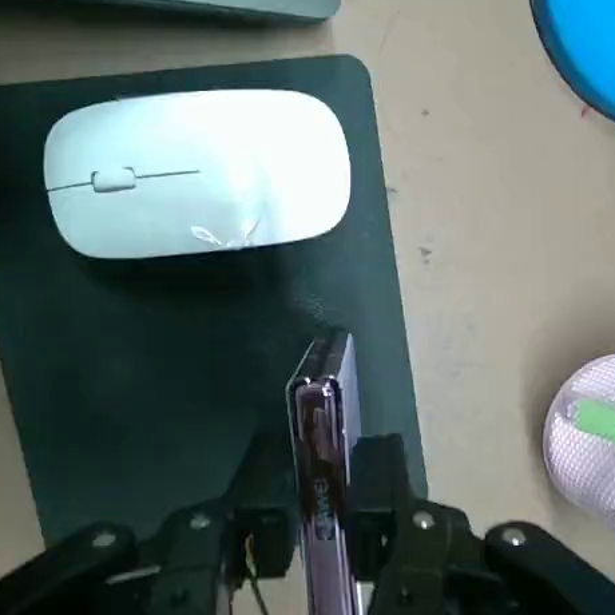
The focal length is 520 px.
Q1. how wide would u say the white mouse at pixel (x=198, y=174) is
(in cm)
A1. 5.7 cm

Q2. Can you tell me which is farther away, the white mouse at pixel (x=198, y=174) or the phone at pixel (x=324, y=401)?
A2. The white mouse

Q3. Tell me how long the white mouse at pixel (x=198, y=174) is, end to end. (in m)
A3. 0.112 m

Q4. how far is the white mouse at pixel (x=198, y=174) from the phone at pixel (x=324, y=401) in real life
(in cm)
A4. 10.5 cm

